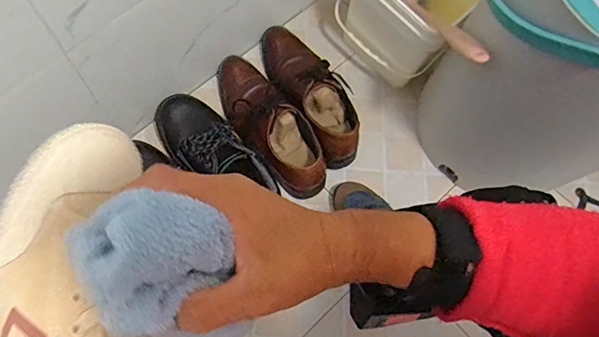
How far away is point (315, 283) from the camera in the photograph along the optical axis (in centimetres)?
25.9

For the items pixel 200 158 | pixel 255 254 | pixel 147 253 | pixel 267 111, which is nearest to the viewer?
pixel 147 253

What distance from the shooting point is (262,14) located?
0.880 meters

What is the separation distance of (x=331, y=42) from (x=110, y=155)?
2.299ft

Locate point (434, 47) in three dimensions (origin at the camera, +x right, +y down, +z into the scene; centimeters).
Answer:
(19.8, -18.1, 72.5)

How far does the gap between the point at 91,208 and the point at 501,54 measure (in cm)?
52.2

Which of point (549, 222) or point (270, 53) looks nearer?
point (549, 222)

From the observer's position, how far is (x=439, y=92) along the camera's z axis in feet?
2.538

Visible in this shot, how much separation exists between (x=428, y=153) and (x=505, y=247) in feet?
1.943

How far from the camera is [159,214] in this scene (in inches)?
7.81

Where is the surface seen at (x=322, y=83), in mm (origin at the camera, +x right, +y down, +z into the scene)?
(35, -139, 785)

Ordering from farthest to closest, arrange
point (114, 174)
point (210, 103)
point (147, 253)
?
point (210, 103) > point (114, 174) > point (147, 253)

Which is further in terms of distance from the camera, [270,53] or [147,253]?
[270,53]

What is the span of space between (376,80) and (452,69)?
20.1 cm

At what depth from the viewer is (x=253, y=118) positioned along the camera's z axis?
2.548 feet

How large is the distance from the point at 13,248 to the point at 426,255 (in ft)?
0.759

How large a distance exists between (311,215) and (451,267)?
8.6 cm

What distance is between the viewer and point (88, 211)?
275 millimetres

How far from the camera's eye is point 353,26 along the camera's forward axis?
2.807 feet

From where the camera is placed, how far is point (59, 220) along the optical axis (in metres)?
0.266

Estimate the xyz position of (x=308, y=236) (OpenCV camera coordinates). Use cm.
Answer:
(0.4, 3.6, 26.0)

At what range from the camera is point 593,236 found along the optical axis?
29.4 cm

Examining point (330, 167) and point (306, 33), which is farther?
point (306, 33)
